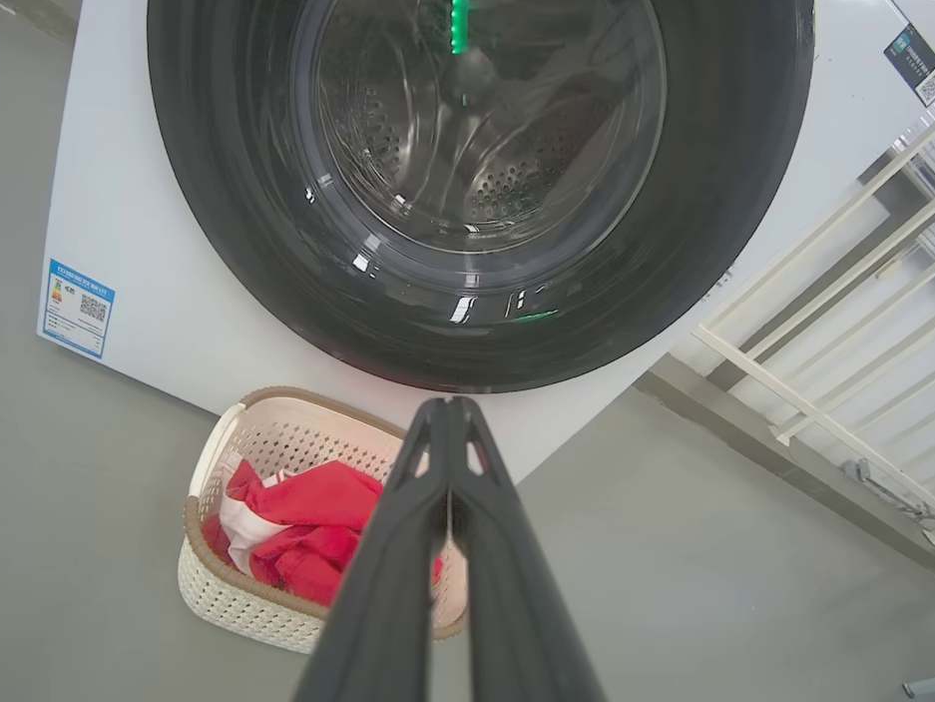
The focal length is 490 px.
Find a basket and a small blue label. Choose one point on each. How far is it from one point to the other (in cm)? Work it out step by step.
Basket: pixel (289, 430), depth ≈ 60.0 cm
Small blue label: pixel (81, 299), depth ≈ 53.3 cm
Difference in the image plane ≈ 26.8 cm
Depth difference = 60.0 - 53.3 = 6.7 cm
Straight-line distance = sqrt(difference in the image plane^2 + depth difference^2) = sqrt(26.8^2 + 6.7^2) = 27.6 cm
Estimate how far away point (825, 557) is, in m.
1.50
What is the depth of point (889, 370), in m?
1.61
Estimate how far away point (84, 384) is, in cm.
58.7
